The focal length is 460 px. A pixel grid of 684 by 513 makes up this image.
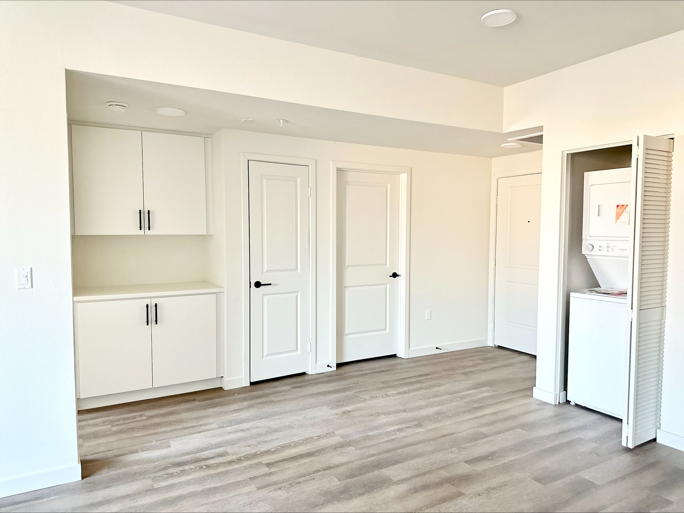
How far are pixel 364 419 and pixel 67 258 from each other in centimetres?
224

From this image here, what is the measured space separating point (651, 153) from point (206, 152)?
3461 millimetres

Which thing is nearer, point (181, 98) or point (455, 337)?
point (181, 98)

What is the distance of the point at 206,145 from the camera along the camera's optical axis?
13.8 feet

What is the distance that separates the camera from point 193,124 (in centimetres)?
381

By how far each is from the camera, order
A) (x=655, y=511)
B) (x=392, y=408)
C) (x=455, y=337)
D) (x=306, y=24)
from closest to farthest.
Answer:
(x=655, y=511) → (x=306, y=24) → (x=392, y=408) → (x=455, y=337)

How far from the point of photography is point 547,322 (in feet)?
12.7

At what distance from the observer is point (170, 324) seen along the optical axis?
3.86 meters

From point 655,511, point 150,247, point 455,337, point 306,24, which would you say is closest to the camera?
point 655,511

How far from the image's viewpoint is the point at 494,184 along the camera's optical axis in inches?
216

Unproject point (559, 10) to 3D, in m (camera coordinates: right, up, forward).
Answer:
(1.26, 1.43, 2.68)

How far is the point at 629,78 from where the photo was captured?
3256 millimetres

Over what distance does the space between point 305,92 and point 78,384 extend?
9.11 ft

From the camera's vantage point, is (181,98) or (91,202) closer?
(181,98)

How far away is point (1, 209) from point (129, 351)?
1.69m

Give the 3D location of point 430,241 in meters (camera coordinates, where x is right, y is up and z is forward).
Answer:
(1.00, 0.17, 5.21)

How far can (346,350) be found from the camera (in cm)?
484

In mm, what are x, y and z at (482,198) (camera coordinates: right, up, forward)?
(1676, 697, 5504)

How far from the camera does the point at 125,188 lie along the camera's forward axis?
12.7ft

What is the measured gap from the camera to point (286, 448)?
2969 mm

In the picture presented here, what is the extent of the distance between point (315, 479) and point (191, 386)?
1.86 m

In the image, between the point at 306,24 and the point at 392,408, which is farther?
the point at 392,408

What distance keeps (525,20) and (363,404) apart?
294 centimetres
